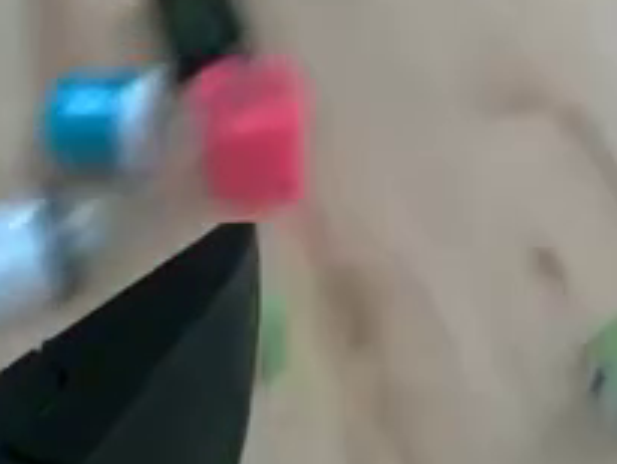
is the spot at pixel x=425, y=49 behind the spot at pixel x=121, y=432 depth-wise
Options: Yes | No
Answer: Yes
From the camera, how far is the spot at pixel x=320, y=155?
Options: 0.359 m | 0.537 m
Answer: 0.359 m
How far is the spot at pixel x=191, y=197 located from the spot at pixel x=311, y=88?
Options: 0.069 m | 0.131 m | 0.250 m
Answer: 0.069 m
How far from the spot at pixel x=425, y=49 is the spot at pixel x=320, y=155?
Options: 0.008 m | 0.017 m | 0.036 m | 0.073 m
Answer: 0.073 m
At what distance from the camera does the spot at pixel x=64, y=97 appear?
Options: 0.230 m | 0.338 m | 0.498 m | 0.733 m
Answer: 0.338 m
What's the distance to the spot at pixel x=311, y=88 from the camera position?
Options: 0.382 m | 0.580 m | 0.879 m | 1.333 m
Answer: 0.382 m
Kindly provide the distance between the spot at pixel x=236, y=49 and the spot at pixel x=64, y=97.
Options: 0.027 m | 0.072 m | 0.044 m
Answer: 0.072 m
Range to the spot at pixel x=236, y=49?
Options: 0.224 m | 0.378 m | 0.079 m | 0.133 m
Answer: 0.378 m
